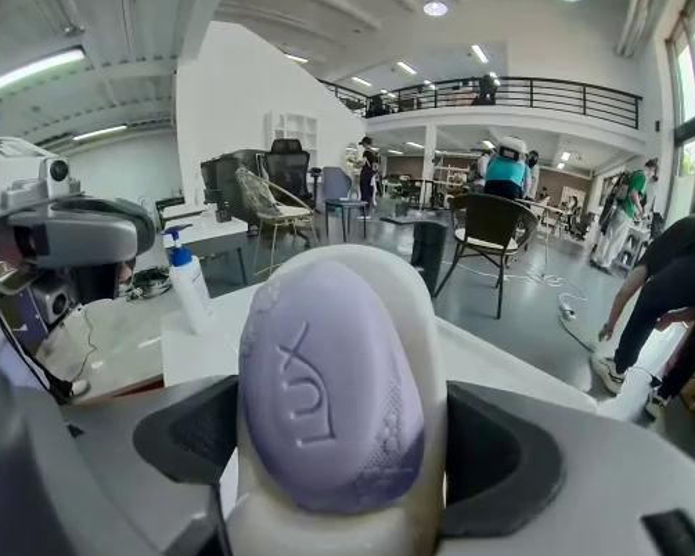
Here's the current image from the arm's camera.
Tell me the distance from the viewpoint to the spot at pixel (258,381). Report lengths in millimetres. 62 millimetres
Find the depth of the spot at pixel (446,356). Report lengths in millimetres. 277 millimetres
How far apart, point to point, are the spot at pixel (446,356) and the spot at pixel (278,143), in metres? 2.586 metres
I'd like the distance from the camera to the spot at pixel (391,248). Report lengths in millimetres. 2128 millimetres
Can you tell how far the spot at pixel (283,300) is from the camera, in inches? 2.5 inches
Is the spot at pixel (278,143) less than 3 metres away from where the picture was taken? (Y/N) Y
